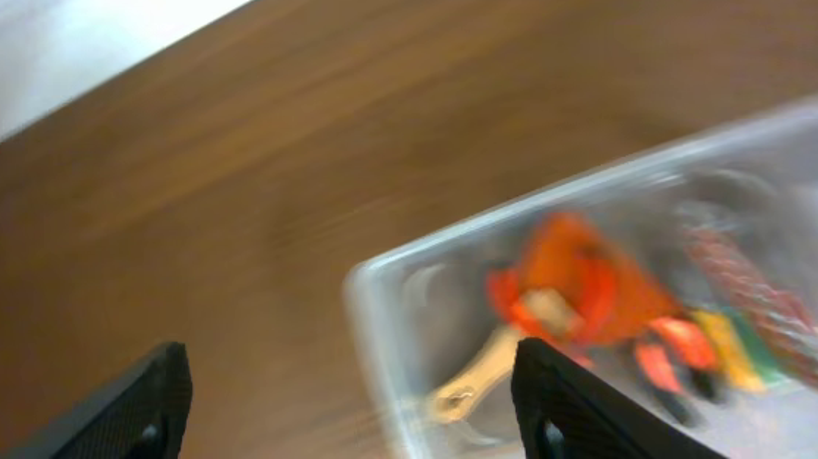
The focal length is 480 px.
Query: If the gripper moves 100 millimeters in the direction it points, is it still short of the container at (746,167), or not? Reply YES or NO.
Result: YES
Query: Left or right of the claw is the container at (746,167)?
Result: Right.
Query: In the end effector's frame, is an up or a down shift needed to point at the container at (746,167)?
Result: Down.
